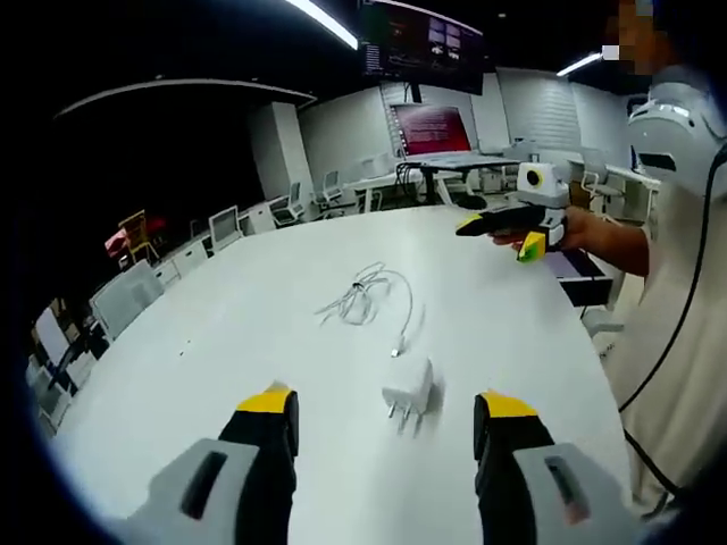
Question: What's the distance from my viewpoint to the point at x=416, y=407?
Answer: about 0.171 m

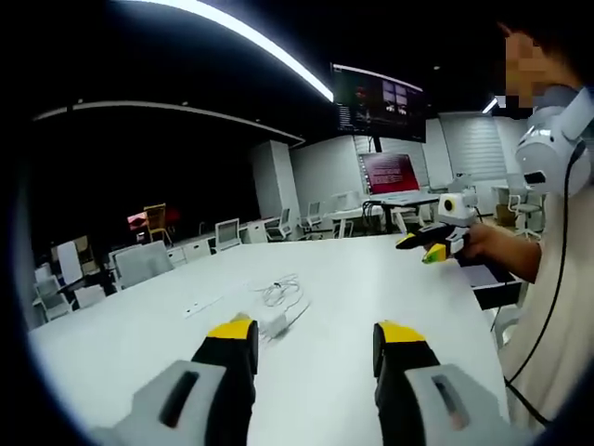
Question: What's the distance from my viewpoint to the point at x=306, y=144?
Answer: about 4.956 m

